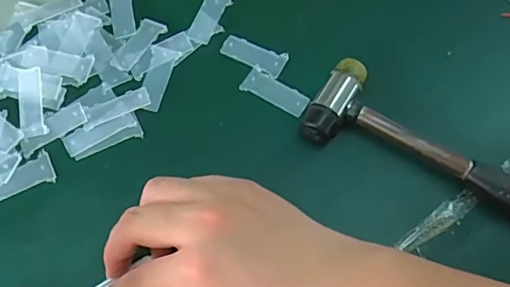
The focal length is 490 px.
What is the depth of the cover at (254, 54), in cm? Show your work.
Edges: (225, 39), (284, 66)
Real size ≈ 4.7 cm
Size in the image = √((284 - 225)² + (66 - 39)²) = 65 px
Depth = focal length · real size / size in the image = 490 · 4.7 / 65 = 35.4 cm
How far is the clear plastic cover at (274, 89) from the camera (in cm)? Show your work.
Edges: (245, 78), (304, 110)
Real size ≈ 4.7 cm
Size in the image = √((304 - 245)² + (110 - 78)²) = 67 px
Depth = focal length · real size / size in the image = 490 · 4.7 / 67 = 34.4 cm
